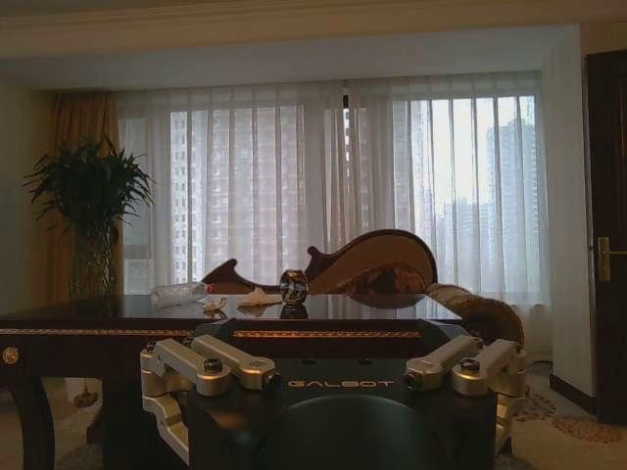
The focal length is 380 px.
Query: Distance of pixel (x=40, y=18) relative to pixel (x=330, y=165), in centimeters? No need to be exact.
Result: 229 centimeters
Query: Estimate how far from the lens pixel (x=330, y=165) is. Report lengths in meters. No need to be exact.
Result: 3.18 meters
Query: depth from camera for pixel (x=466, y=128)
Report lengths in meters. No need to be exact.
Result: 3.10 meters
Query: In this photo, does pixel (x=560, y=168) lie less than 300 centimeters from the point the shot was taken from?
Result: yep
